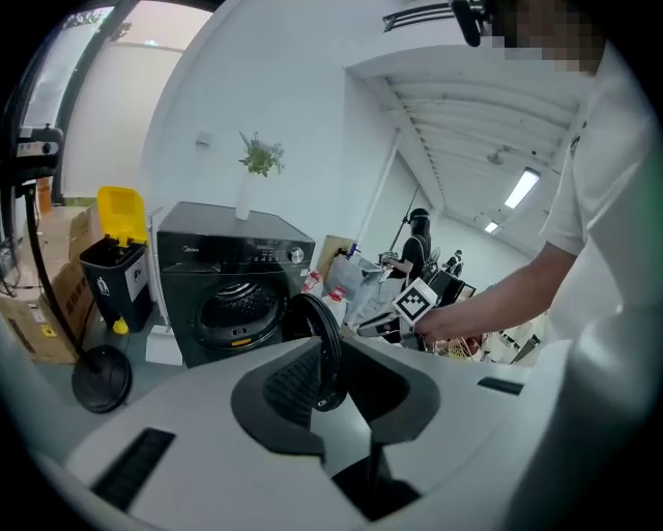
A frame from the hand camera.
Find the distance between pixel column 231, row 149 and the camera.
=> 0.8 m
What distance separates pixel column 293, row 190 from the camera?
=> 1.2 m
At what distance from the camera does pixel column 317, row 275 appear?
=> 1.4 m
